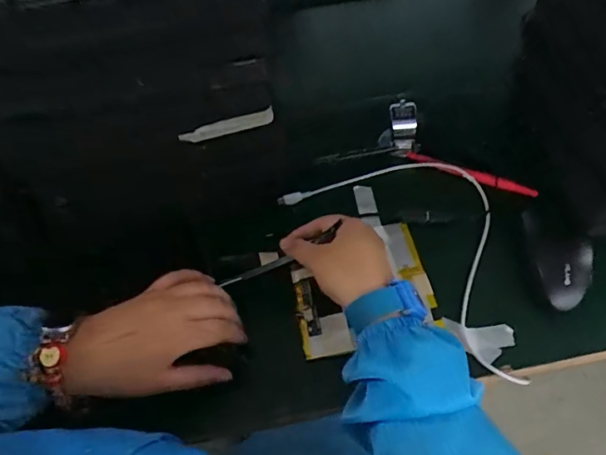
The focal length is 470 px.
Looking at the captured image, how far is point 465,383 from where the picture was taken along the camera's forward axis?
294 millimetres

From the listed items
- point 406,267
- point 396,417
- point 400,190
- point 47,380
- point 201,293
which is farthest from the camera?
point 400,190

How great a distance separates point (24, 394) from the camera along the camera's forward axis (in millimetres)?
330

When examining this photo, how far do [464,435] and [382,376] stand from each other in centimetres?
6.1

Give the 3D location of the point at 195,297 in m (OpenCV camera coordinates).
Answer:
(-0.083, 0.054, 0.372)

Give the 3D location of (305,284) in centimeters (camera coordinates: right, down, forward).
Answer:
(0.2, 5.5, 45.5)

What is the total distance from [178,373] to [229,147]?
0.22 meters

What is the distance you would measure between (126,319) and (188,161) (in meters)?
0.18

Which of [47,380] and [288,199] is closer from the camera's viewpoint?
[47,380]

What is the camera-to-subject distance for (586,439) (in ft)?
3.10

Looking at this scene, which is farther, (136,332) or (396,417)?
(136,332)

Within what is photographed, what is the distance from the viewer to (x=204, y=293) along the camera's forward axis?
37.9 cm

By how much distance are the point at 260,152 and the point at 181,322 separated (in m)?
0.20

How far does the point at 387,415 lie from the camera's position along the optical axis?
29.7cm

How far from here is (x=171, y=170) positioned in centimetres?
47.8

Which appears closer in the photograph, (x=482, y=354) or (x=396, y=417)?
(x=396, y=417)

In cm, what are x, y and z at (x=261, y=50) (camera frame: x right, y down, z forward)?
(-5.8, -25.2, 67.8)

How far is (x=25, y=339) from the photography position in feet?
1.11

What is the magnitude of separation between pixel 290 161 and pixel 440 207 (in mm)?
167

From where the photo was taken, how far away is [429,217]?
48.1 cm

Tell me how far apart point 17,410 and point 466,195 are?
1.392 feet

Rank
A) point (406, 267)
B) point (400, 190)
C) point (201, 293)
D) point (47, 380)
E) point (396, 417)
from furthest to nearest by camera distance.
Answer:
point (400, 190), point (406, 267), point (201, 293), point (47, 380), point (396, 417)

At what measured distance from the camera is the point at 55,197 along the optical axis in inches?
19.78
